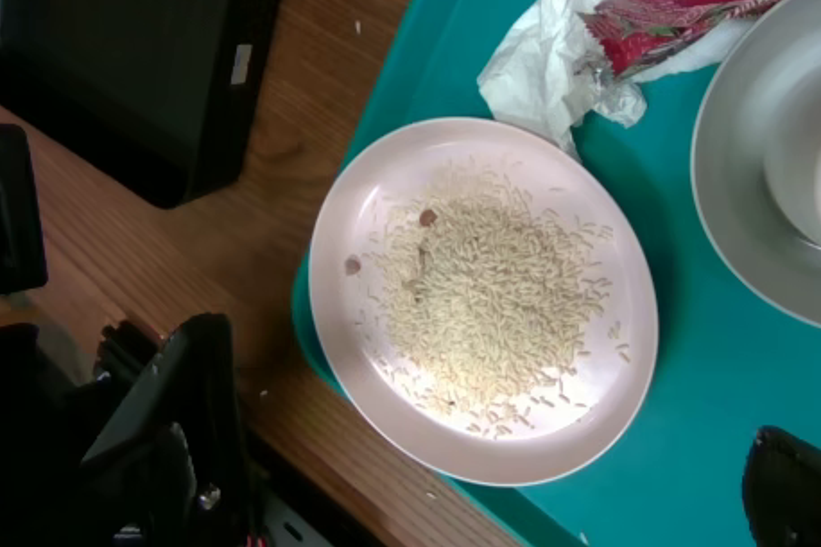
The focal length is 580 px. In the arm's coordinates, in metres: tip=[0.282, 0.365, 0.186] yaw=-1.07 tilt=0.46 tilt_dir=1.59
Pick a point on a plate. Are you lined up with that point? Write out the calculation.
Plate: pixel (518, 458)
Spot straight below the gripper: (628, 244)
Error right in the picture ~ -0.048 m
Error up in the picture ~ -0.119 m
Picture right, in the arm's axes = (cos(yaw), sin(yaw)) = (cos(-1.07), sin(-1.07)) = (0.480, -0.877)
Picture up, in the arm's axes = (-sin(yaw), cos(yaw)) = (0.877, 0.480)
Move = error right * picture right + error up * picture up = -0.048 * (0.480, -0.877) + (-0.119) * (0.877, 0.480) = (-0.127, -0.015) m
Goal = tip + move = (0.282, 0.365) + (-0.127, -0.015) = (0.155, 0.350) m
Length of the move = sqrt((-0.127)**2 + (-0.015)**2) = 0.128 m
Lined up (within 0.02 m)? 0.128 >= 0.02, so no
